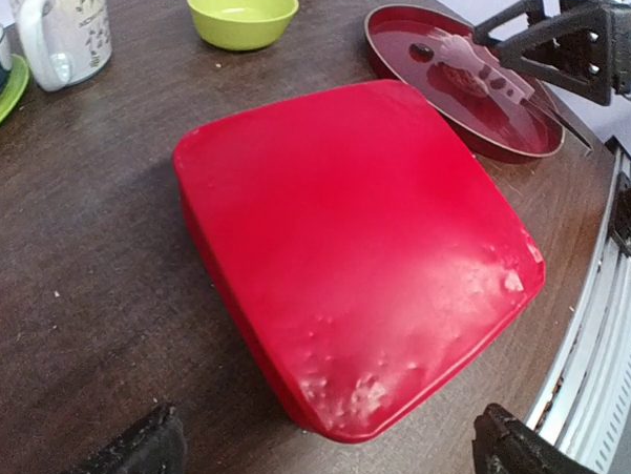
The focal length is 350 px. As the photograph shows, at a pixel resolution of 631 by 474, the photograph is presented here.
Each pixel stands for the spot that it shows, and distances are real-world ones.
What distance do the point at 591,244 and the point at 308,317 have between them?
1.229 feet

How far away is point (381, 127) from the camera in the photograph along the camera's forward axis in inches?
8.53

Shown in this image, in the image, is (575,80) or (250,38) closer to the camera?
(575,80)

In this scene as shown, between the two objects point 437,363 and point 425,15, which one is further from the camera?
point 425,15

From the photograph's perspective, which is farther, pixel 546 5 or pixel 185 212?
pixel 546 5

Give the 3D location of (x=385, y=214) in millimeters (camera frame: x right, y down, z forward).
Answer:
(38, -12, 186)

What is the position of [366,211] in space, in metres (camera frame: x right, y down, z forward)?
(0.027, -0.013, 0.184)

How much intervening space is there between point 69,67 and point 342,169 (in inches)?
10.35

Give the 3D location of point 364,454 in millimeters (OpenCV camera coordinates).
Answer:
(29, 130, 183)

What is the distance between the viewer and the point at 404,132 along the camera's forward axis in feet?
0.719

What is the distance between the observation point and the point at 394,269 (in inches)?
6.78

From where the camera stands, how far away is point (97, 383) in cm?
16.7

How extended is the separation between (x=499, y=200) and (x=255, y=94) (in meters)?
0.225

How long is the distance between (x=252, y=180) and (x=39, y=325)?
16.4 cm

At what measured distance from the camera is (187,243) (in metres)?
0.222

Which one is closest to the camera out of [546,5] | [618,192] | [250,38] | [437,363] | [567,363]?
[437,363]

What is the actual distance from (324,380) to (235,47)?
311 mm

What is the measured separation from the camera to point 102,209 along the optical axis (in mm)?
217

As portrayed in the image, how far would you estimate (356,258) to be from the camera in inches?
6.72

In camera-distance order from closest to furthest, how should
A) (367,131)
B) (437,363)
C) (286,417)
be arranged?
(437,363)
(286,417)
(367,131)

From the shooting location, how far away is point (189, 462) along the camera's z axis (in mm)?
160

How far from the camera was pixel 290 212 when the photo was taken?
0.174 metres

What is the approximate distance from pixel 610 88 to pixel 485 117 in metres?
0.229
